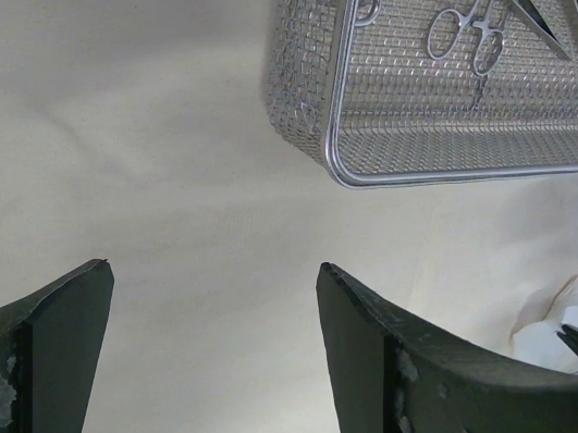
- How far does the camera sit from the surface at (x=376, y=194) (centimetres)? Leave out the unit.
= 31.9
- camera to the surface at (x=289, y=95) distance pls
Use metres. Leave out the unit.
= 0.217
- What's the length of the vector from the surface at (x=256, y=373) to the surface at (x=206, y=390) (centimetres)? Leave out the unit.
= 3.9
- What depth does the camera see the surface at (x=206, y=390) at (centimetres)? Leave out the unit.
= 32.3
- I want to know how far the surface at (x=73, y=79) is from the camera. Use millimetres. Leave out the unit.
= 194
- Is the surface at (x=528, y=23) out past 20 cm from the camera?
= yes
